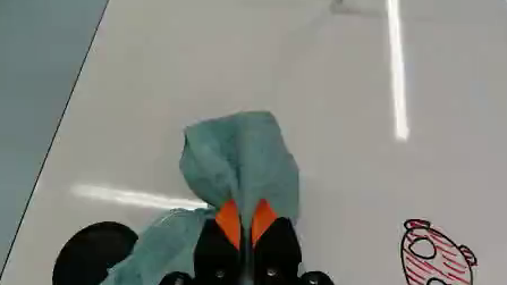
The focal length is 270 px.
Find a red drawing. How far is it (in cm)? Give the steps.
Pixel: (431, 256)
Opposite edges: (402, 258), (471, 266)
Size in pixels = sqrt((471 - 402)**2 + (266 - 258)**2) = 69 px
True size ~ 6.8 cm
Depth = focal length * true size / size in pixels = 270 * 6.8 / 69 = 26.6 cm
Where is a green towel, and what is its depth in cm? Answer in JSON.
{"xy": [237, 158], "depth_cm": 20.2}
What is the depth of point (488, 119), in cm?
32.1
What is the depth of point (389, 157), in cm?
30.3
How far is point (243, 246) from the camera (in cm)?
16.2
